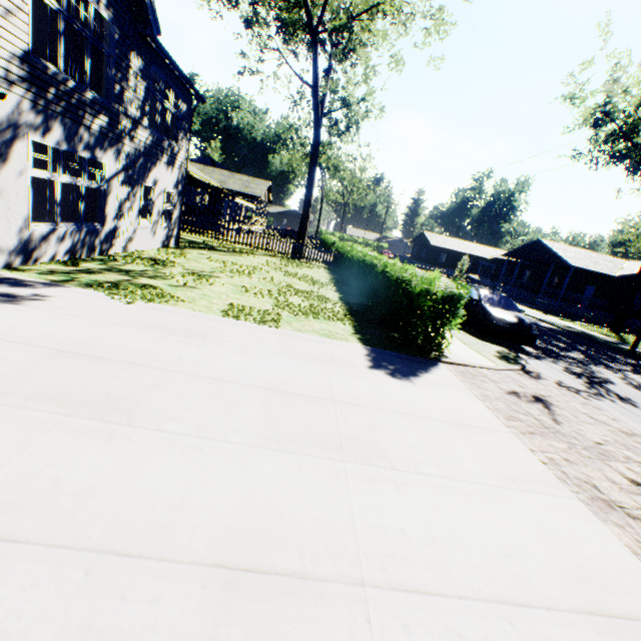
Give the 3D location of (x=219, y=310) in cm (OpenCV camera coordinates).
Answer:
(-238, -22, 757)

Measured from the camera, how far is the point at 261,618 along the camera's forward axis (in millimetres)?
1931

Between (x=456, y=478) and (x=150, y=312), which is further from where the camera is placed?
(x=150, y=312)

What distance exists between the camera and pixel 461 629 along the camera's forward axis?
6.96ft

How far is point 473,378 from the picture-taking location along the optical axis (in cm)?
700

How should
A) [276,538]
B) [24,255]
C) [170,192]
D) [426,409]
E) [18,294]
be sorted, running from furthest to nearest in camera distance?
1. [170,192]
2. [24,255]
3. [18,294]
4. [426,409]
5. [276,538]

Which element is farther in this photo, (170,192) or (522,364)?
(170,192)

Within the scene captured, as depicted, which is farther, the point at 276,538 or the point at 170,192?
the point at 170,192

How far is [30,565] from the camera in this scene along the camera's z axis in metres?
1.92

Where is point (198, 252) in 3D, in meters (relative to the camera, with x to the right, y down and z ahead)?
(-5.93, -3.29, 15.62)

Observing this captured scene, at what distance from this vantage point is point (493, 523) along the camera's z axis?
3.08 metres

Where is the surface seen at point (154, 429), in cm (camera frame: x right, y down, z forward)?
(-169, 111, 327)

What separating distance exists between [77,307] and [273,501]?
17.4 ft

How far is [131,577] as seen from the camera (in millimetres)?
1981

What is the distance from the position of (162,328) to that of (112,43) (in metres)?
8.82

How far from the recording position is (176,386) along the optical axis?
162 inches

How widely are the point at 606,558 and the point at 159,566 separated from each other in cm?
386

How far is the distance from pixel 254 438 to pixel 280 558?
133cm

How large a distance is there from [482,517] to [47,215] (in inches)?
433

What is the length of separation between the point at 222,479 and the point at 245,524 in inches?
19.5

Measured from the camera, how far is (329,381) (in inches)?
207

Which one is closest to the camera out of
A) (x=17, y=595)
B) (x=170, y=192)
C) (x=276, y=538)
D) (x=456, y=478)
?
(x=17, y=595)

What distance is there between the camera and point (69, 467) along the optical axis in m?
2.62
